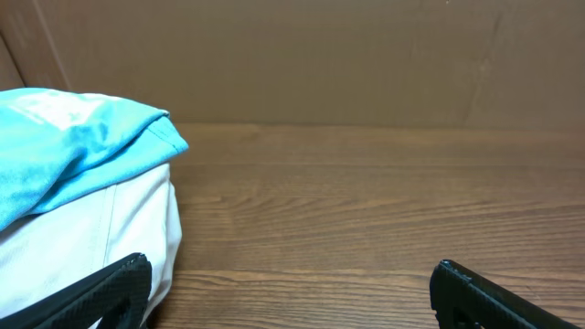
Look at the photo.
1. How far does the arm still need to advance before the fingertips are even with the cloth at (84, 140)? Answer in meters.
About 0.177 meters
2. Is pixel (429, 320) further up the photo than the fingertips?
No
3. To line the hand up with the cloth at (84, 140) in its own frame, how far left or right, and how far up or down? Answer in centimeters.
Left by 18.9 centimeters and down by 2.5 centimeters
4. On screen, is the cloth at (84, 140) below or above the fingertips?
Above
